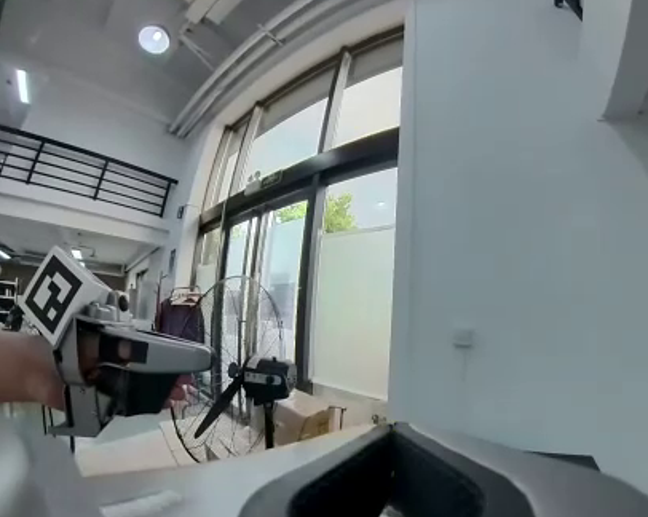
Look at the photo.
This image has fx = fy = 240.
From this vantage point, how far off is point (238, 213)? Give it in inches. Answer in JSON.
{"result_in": 117.9}
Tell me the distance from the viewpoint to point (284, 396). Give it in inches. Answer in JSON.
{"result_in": 32.0}
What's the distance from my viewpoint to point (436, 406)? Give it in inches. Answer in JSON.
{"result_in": 35.4}
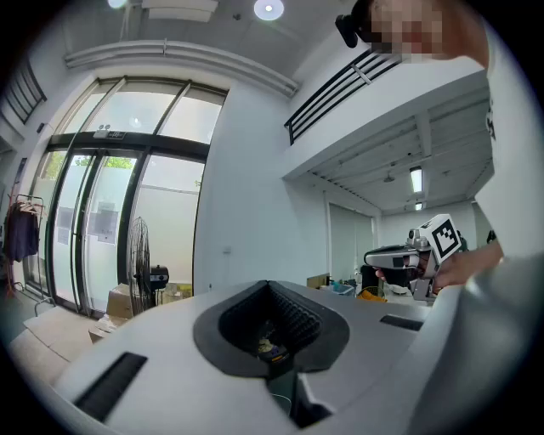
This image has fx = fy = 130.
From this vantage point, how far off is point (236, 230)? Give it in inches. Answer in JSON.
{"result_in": 59.9}
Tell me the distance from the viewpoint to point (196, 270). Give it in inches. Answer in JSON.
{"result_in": 47.8}
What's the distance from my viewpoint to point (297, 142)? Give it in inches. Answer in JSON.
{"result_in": 70.4}
